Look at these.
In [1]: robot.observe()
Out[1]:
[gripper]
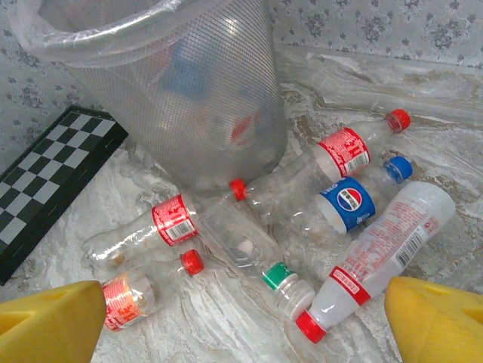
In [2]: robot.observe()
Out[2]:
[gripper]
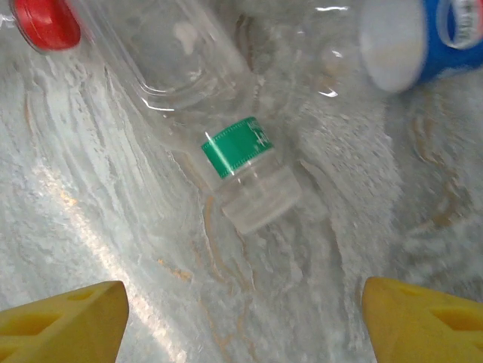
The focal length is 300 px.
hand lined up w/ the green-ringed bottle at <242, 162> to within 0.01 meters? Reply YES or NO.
NO

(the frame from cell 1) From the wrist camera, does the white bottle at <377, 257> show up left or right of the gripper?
right

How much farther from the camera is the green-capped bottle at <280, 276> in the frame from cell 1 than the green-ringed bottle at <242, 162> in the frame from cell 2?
0.176 meters

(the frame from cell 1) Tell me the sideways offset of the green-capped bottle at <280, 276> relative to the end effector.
right: 0.041 meters

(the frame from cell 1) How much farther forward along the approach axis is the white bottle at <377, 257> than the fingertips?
0.160 meters

